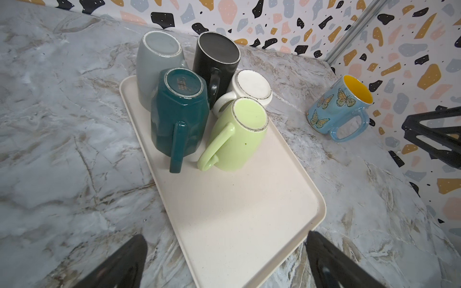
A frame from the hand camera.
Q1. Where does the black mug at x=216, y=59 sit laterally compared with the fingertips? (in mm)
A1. 17 millimeters to the left

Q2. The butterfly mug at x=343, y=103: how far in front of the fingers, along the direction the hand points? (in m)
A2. 0.294 meters

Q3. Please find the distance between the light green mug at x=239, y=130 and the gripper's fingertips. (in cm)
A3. 14.0 centimeters

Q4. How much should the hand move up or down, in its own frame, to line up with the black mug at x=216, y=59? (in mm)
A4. 93 millimeters up

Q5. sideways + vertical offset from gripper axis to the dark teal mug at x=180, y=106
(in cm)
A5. 5.5 centimeters to the left, 4.6 centimeters up

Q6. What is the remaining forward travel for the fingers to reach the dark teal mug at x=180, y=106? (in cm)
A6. 12.6 centimeters

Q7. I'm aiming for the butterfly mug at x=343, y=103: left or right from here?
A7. Right

